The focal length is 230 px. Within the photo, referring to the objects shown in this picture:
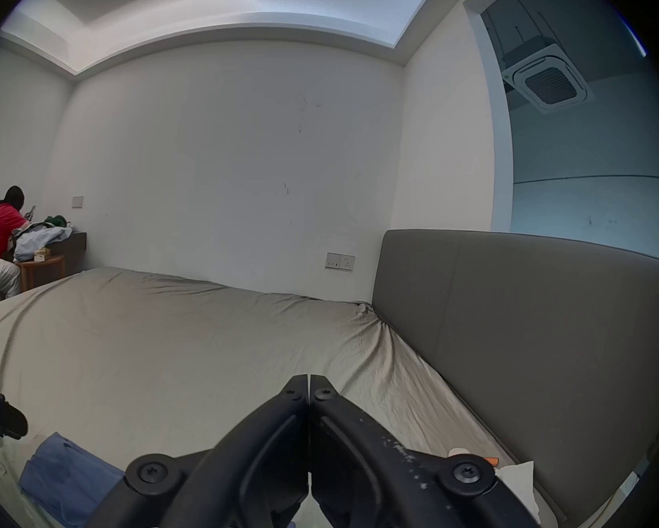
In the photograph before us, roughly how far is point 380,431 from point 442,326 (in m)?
0.754

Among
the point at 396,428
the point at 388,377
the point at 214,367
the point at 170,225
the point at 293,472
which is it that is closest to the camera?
the point at 293,472

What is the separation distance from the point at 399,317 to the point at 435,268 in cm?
33.6

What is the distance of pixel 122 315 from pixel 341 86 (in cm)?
180.3

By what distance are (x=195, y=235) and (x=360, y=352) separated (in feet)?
3.849

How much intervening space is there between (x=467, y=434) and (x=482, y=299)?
36.3 centimetres

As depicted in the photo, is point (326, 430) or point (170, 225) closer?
point (326, 430)

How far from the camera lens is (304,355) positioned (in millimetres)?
709

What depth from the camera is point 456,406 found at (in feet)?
1.634

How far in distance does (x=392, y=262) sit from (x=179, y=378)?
1.077 metres

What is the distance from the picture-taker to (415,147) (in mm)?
1166

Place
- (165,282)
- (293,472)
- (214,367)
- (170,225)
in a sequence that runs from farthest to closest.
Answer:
1. (170,225)
2. (165,282)
3. (214,367)
4. (293,472)

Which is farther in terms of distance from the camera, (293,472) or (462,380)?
(462,380)

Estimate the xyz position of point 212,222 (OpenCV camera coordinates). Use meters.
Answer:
(-0.714, -0.266, 1.262)

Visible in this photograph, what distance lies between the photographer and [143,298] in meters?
0.840

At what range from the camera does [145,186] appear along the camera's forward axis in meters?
1.143

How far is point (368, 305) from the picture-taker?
4.710 feet

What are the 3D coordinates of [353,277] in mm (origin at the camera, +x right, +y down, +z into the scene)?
(152, 86, 1441)

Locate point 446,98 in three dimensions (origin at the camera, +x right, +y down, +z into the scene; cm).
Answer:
(58.8, -82.4, 84.2)

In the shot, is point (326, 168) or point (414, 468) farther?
point (326, 168)

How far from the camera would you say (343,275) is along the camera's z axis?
1.430 metres

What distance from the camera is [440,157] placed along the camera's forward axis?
36.30 inches

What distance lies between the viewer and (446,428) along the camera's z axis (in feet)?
1.366
